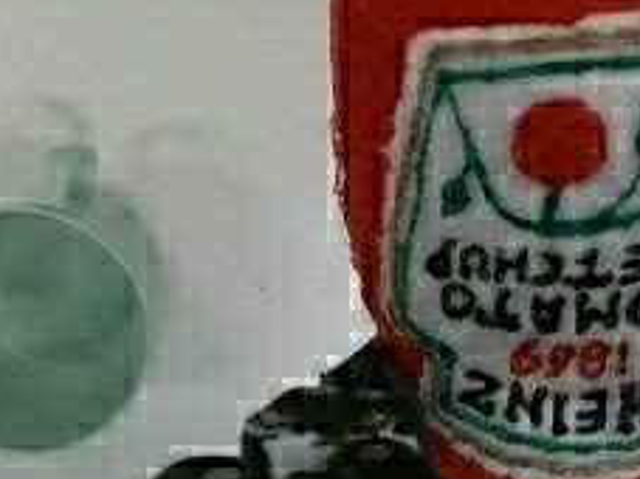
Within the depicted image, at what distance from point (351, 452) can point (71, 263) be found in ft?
1.306

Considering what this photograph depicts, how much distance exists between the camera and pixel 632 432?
0.148 metres

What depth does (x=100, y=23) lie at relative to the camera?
482 millimetres

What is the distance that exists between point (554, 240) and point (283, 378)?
34.2cm

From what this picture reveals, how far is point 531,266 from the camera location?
0.475ft

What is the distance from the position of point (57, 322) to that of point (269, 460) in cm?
39.9

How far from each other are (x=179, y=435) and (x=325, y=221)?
0.140m

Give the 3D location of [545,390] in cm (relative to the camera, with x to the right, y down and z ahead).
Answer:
(3.8, 2.6, 14.7)

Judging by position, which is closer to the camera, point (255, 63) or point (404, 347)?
point (404, 347)

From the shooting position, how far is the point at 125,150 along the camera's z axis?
47.8 centimetres

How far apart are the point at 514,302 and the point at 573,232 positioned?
0.051 ft

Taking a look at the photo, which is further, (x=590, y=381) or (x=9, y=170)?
(x=9, y=170)

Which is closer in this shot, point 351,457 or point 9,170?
point 351,457

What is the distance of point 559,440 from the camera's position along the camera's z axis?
5.82 inches

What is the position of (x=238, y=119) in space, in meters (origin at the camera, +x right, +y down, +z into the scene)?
(-0.044, -0.065, 0.470)

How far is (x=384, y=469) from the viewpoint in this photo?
0.350 ft

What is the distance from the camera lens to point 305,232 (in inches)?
18.41

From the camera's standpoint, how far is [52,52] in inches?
19.12

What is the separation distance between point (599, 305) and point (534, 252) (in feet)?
0.048

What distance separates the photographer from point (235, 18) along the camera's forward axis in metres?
0.472

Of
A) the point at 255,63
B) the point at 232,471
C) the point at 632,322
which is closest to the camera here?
the point at 232,471

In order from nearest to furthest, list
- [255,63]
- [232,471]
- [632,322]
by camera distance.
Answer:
1. [232,471]
2. [632,322]
3. [255,63]

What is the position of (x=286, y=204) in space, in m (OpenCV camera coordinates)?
(-0.018, -0.019, 0.468)
